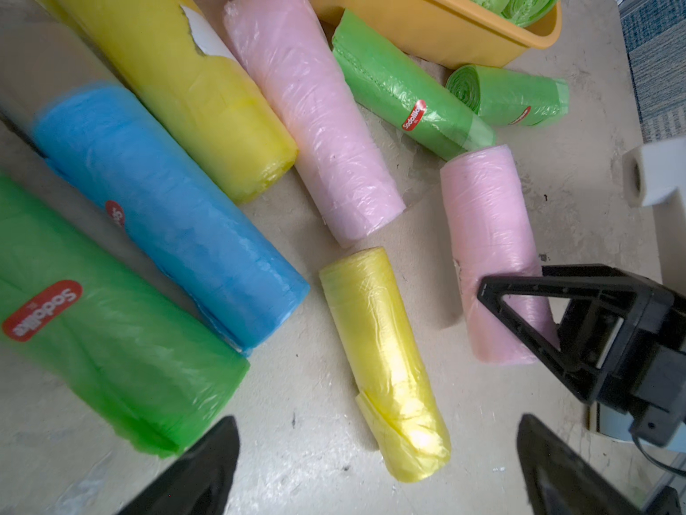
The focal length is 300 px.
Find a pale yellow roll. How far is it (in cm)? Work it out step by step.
Position in the image: (395, 400)
Edges: (348, 257), (423, 478)
Apparent size = √((423 - 348)² + (478 - 257)²) = 233 px
Real size ≈ 12.7 cm
Depth = focal length · real size / apparent size = 300 · 12.7 / 233 = 16.4 cm
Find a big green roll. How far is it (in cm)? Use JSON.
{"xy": [55, 298], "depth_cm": 10.6}
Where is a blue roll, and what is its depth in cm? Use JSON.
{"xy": [106, 145], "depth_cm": 11.8}
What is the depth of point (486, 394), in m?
0.259
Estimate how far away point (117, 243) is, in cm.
14.7
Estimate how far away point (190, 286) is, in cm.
13.2
